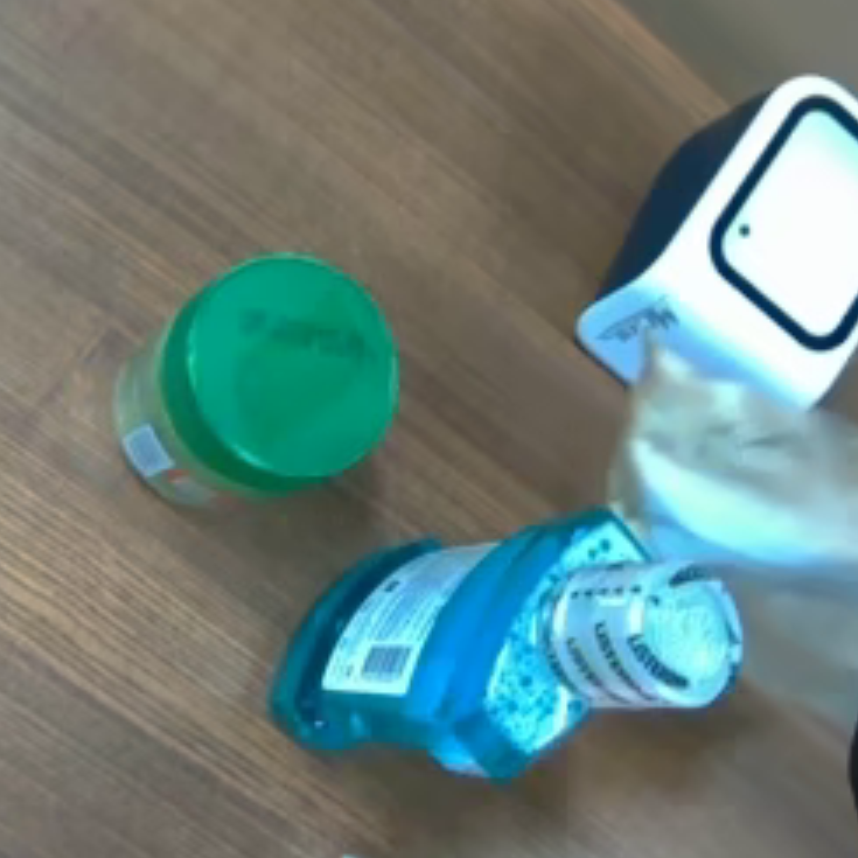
Input: Splitting the picture with one vertical line so the green-lidded jar and the bottle @ 464,649 land on different sides, which side gets the green-lidded jar: right or left?
Output: left
Input: A person stands across from the camera looking straight at it. To that person, is the bottle @ 464,649 on the right or left side of the green-lidded jar?
Output: left
